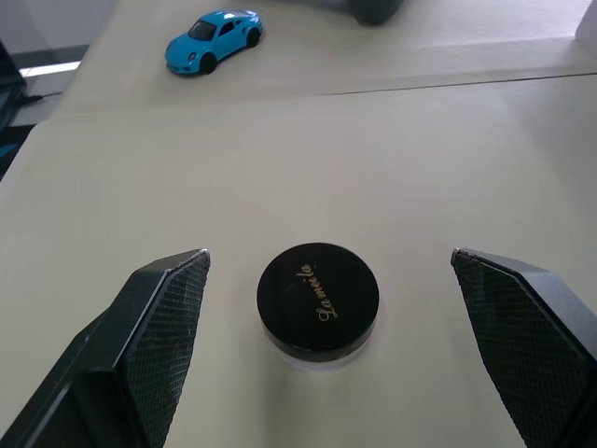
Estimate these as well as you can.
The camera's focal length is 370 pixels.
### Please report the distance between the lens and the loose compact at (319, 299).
153 millimeters.

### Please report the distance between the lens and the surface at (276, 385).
151 millimeters.

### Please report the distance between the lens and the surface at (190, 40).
317 millimeters.

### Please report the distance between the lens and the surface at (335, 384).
150 millimeters.

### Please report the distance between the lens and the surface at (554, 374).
63 millimeters.

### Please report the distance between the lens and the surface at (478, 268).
89 millimeters.

